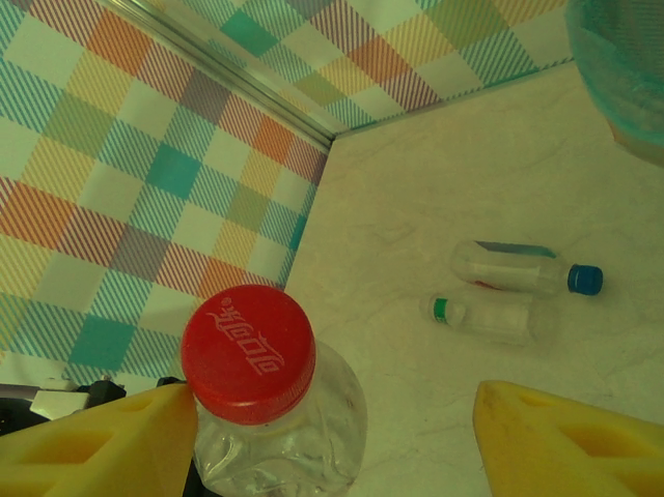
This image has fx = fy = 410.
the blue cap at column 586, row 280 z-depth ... 40.9 cm
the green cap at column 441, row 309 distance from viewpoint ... 52.0 cm
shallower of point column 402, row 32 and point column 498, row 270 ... point column 498, row 270
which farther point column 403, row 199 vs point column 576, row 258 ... point column 403, row 199
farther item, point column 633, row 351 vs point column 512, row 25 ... point column 512, row 25
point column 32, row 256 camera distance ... 66.9 cm
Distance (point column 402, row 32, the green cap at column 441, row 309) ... 43.5 cm
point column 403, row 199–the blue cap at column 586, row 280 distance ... 35.5 cm
